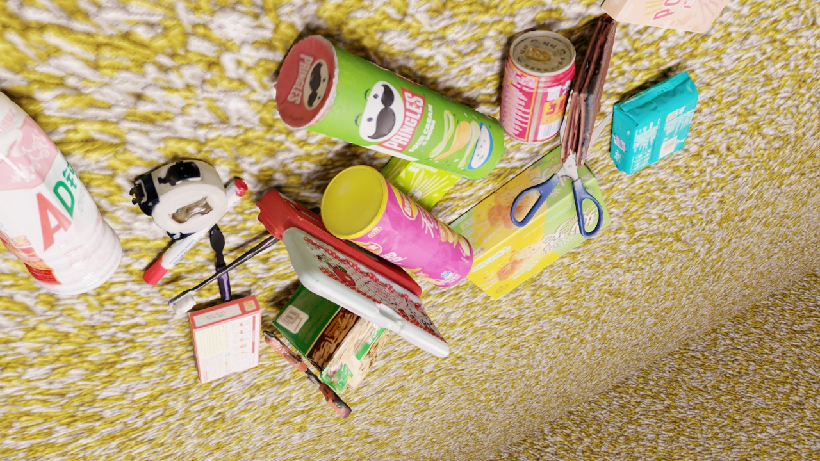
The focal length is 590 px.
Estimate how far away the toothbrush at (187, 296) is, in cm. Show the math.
Edge pixels: (172, 307), (279, 240)
True span parallel to the image plane ≈ 13.0 cm
Span in pixels = √((279 − 172)² + (307 − 240)²) = 126 px
Distance = focal length × true span ÷ span in pixels = 590 × 13.0 ÷ 126 = 60.9 cm
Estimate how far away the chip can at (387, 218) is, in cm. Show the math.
Edge pixels: (326, 188), (473, 261)
True span parallel to the image plane ≈ 17.3 cm
Span in pixels = √((473 − 326)² + (261 − 188)²) = 164 px
Distance = focal length × true span ÷ span in pixels = 590 × 17.3 ÷ 164 = 62.2 cm
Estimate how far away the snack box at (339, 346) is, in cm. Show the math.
Edge pixels: (282, 309), (371, 366)
True span parallel to the image plane ≈ 12.9 cm
Span in pixels = √((371 − 282)² + (366 − 309)²) = 106 px
Distance = focal length × true span ÷ span in pixels = 590 × 12.9 ÷ 106 = 71.8 cm
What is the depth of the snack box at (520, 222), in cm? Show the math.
Edge pixels: (468, 276), (598, 183)
True span parallel to the image plane ≈ 22.0 cm
Span in pixels = √((598 − 468)² + (276 − 183)²) = 160 px
Distance = focal length × true span ÷ span in pixels = 590 × 22.0 ÷ 160 = 81.1 cm
